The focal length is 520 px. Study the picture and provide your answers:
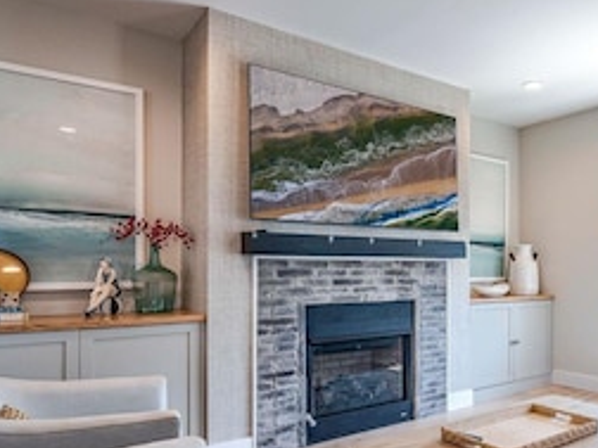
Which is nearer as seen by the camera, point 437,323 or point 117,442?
point 117,442

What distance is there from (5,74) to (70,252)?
0.96 metres

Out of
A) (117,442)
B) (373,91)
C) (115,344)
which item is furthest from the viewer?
(373,91)

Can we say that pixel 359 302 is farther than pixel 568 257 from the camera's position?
No

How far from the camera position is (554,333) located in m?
4.35

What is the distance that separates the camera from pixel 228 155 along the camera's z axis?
11.1 ft

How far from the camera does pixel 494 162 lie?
475 cm

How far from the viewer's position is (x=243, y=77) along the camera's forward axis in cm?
344

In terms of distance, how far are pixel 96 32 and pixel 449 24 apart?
2038 millimetres

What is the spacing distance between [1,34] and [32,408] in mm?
2125

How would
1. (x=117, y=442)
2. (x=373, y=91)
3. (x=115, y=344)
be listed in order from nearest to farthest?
(x=117, y=442), (x=115, y=344), (x=373, y=91)

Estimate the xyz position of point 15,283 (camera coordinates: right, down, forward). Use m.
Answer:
(-1.33, 0.36, 3.32)

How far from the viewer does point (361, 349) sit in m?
3.60

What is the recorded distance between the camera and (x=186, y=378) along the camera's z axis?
3191 millimetres

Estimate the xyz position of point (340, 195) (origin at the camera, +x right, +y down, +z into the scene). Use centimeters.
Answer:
(33, -17, 355)

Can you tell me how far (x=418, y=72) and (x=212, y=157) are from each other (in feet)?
5.30

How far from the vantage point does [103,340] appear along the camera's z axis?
3067 mm

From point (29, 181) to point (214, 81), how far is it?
3.66ft

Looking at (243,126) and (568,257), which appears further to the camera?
(568,257)

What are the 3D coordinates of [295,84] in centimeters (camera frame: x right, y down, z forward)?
(7, -83, 350)

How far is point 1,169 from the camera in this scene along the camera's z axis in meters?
3.47

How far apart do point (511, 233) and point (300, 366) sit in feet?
8.57

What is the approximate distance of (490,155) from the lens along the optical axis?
473 centimetres
